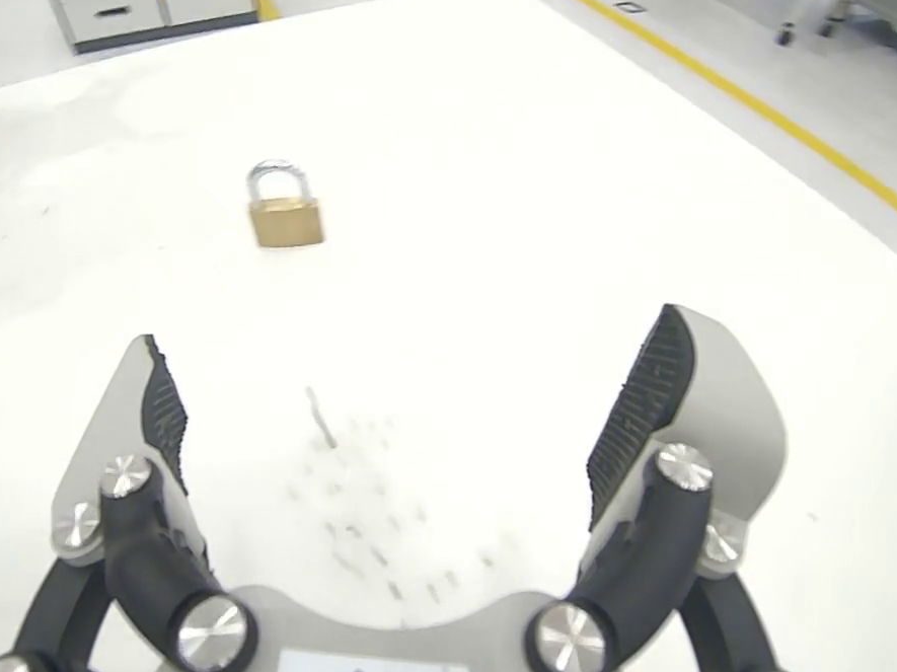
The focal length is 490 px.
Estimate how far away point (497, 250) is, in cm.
30.6
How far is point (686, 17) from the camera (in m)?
2.107
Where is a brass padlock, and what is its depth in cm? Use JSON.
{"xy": [283, 222], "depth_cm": 29.9}
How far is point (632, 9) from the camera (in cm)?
215.8
